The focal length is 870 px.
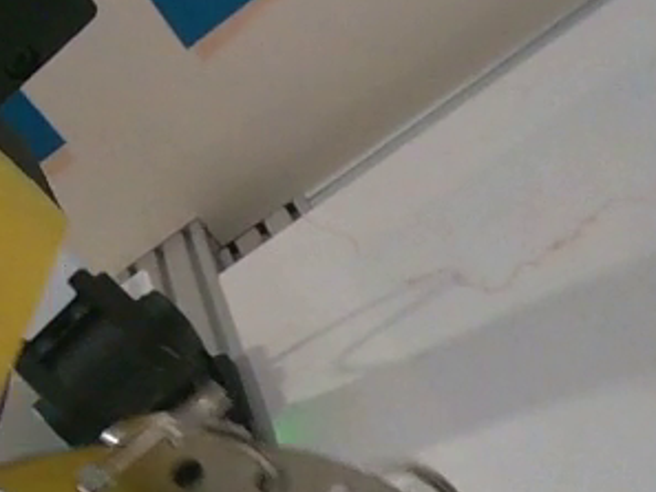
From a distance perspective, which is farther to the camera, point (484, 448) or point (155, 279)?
point (155, 279)

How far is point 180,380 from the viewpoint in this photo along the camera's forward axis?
0.42 metres

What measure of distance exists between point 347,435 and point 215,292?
0.22m

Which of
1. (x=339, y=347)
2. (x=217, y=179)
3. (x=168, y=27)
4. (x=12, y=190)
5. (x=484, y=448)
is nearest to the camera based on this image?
(x=12, y=190)

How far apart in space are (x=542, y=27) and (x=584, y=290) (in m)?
0.33

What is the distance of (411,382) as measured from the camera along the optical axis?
0.48 metres

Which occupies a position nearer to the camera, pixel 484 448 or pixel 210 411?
pixel 484 448

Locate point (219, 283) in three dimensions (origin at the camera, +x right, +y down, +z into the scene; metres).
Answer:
(-0.085, 0.030, 0.675)

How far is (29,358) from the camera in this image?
0.41 metres

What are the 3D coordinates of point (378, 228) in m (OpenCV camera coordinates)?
(0.034, -0.011, 0.616)

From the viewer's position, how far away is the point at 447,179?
0.62 m

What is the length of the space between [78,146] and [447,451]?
0.42m

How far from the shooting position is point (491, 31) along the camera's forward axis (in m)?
0.78

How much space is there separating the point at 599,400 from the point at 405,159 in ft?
0.96

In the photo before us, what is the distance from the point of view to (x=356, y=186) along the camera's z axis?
2.210ft

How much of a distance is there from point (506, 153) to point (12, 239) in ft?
1.75

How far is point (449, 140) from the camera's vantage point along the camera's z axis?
65.3 centimetres

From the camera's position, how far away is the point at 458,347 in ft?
1.60

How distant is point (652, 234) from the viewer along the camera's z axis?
479mm

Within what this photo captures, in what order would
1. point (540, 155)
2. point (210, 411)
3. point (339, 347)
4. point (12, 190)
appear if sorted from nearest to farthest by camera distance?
point (12, 190) → point (210, 411) → point (339, 347) → point (540, 155)

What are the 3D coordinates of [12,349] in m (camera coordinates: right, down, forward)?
(-0.036, 0.012, 0.094)

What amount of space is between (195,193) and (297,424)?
0.31 m

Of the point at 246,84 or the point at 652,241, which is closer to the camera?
the point at 652,241
